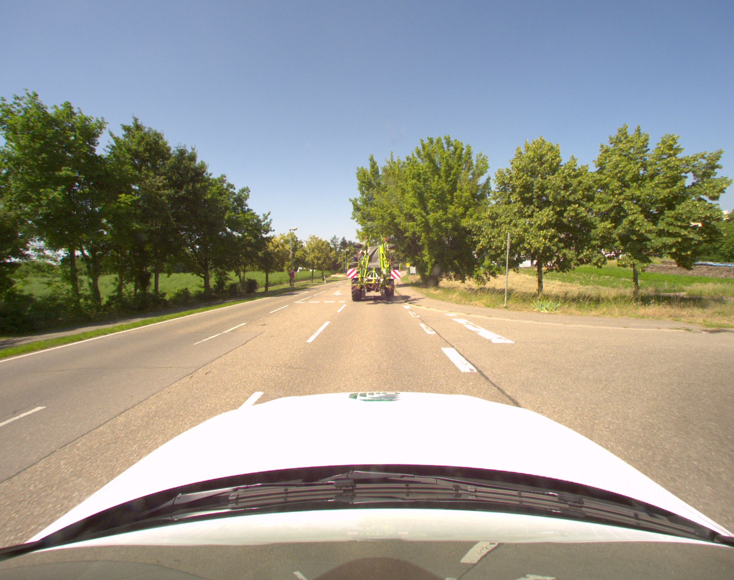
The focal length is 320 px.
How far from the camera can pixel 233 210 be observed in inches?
1059

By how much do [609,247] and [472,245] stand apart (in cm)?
1122

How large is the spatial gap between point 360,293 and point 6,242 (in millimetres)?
14536

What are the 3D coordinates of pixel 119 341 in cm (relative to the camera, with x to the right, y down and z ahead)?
(-607, 122, 789)

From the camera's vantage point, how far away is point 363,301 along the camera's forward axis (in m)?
16.7

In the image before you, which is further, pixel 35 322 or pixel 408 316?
pixel 35 322

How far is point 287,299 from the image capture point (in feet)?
63.3

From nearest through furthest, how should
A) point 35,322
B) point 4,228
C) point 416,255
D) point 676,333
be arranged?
1. point 676,333
2. point 4,228
3. point 35,322
4. point 416,255

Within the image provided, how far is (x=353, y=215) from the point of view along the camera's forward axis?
32.4 meters

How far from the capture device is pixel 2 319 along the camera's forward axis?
11.5 meters

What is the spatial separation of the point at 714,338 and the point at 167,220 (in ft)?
75.6

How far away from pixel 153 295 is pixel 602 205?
24.5m

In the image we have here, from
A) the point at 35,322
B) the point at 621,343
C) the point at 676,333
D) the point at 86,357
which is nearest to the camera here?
the point at 86,357

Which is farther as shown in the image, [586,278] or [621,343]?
[586,278]

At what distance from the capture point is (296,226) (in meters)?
32.3

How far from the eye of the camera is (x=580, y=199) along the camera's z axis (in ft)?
51.7

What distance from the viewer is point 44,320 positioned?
42.5 ft

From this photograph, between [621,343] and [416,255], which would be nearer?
[621,343]

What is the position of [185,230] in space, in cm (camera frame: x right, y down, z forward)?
(-1117, -361, 1935)

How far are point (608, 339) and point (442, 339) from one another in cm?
393

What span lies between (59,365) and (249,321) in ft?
16.5

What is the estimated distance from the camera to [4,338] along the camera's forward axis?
1112 centimetres

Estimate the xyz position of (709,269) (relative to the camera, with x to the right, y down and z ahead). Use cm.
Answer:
(4631, -277, 4202)
